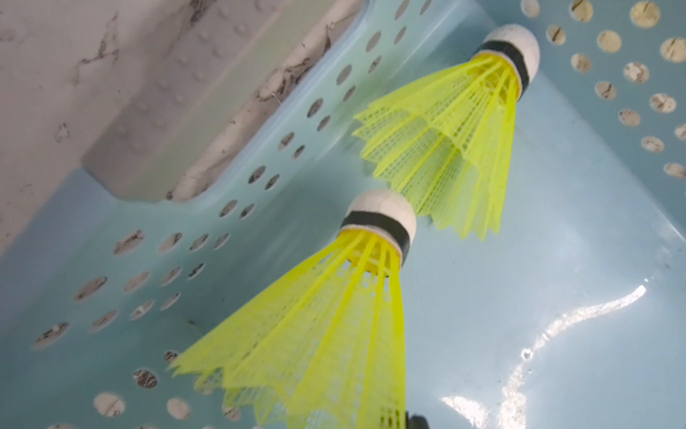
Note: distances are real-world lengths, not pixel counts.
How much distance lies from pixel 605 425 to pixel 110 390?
21.0 centimetres

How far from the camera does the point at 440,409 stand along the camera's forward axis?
151 mm

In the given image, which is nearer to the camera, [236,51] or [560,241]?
[236,51]

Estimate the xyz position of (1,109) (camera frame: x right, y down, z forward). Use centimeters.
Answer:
(-14.1, -4.0, 16.9)

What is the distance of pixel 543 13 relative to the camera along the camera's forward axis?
0.413 feet

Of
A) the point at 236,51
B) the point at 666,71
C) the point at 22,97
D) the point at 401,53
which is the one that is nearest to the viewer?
the point at 236,51

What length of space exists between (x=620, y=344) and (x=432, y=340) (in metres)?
0.10

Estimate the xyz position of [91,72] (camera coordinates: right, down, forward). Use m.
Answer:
(-0.105, -0.056, 0.167)

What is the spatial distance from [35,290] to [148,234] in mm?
23

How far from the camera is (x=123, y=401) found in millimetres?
117

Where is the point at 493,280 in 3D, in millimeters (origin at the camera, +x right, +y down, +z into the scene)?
(72, 29, 150)

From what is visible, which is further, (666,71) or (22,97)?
(22,97)

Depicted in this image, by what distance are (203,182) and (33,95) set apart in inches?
4.65

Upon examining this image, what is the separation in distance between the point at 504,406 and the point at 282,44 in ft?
0.55

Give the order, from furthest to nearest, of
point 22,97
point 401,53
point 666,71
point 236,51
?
point 22,97 → point 401,53 → point 666,71 → point 236,51

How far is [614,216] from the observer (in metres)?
0.15

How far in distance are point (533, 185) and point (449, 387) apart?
9.8cm

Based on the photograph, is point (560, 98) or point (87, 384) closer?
point (87, 384)

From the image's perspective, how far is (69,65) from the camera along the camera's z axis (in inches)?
6.60

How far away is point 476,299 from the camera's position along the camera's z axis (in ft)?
0.49

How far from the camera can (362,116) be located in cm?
14.1

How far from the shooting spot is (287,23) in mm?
81

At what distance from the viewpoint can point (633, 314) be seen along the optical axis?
145mm
